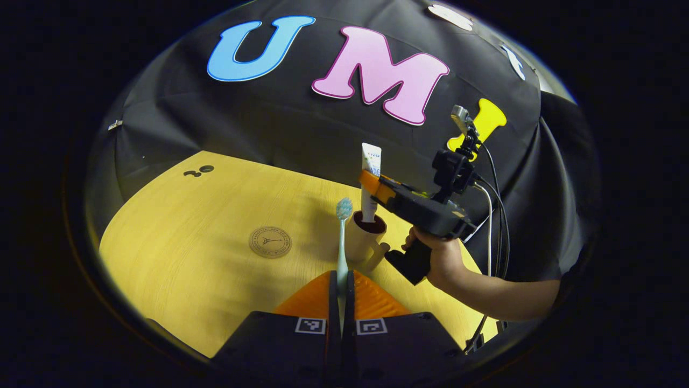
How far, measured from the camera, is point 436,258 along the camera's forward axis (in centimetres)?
18.8

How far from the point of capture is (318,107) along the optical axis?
436 millimetres

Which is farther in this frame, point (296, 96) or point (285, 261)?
point (296, 96)

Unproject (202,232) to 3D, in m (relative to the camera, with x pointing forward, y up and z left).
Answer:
(0.265, -0.081, 0.300)

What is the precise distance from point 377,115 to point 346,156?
187 mm

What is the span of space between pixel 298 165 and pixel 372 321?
0.583 metres

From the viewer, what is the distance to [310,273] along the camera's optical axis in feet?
0.954

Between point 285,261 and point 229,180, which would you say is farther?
point 229,180

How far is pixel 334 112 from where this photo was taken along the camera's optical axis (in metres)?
0.451

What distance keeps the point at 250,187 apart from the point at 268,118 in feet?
0.810

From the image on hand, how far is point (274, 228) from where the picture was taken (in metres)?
0.361

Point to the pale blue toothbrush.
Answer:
(343,231)

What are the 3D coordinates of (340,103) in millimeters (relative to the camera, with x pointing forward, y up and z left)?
(431, 313, 11)

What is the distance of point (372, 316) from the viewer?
0.237 feet

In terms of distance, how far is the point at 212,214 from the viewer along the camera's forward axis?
31.6cm

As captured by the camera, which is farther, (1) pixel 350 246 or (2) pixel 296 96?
(2) pixel 296 96

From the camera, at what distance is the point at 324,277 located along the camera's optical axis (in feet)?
0.402

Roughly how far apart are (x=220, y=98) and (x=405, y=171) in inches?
28.12

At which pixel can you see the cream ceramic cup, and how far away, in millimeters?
[366, 240], 315 millimeters
